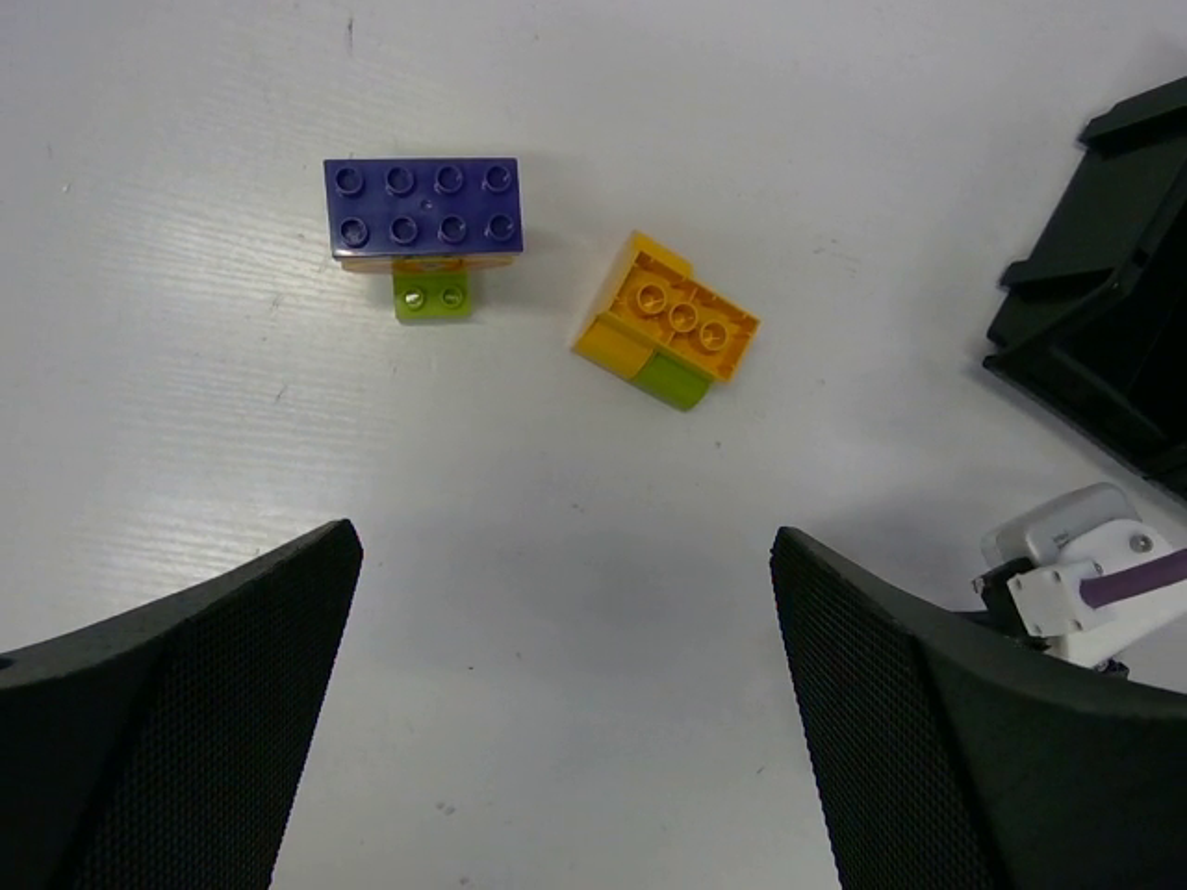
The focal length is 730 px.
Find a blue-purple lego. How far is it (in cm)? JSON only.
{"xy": [401, 204], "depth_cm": 23.7}
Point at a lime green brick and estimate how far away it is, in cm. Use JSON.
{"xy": [664, 379], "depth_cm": 33.4}
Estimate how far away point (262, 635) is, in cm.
10.8
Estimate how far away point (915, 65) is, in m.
0.361
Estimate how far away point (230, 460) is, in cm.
31.4
